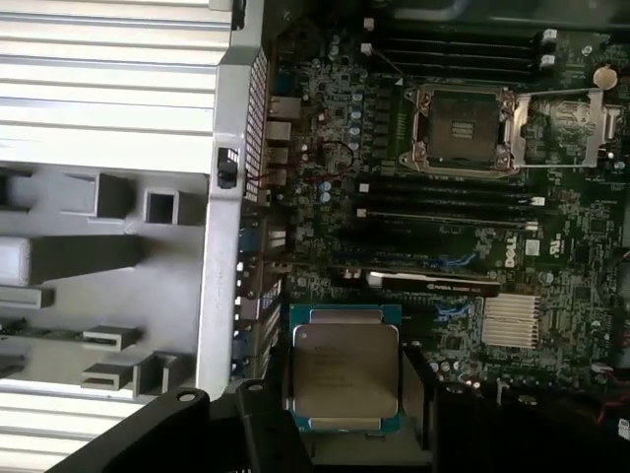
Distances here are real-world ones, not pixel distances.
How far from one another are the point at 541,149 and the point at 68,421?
51.0cm

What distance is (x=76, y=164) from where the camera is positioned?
0.368 meters

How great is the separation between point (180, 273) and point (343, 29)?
10.30 inches

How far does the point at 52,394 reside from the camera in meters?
0.378

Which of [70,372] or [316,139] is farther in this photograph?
[70,372]

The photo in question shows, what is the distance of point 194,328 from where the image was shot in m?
0.364

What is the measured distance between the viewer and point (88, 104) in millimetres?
368

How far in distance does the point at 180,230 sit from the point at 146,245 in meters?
0.036

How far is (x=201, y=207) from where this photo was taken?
36.1 centimetres

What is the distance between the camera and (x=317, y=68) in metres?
0.335

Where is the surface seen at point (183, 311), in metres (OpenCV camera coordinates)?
(-0.124, 0.066, 0.363)

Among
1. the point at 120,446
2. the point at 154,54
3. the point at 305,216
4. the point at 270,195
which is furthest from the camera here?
the point at 154,54

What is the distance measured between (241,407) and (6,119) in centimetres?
41.9

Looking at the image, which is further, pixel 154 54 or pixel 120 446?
pixel 154 54

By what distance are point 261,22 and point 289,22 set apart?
90 mm

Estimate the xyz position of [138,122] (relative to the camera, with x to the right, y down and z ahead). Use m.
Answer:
(-0.168, -0.112, 0.366)

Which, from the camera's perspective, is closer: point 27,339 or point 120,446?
point 120,446

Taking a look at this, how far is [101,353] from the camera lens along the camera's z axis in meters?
0.365

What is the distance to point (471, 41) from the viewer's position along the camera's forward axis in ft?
1.080

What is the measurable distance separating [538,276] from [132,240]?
1.192 feet

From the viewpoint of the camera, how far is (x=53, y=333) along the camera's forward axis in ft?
1.165

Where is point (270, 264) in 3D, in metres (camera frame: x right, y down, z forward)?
(-0.030, 0.015, 0.257)

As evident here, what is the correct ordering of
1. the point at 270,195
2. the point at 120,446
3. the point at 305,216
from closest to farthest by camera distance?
the point at 120,446, the point at 270,195, the point at 305,216
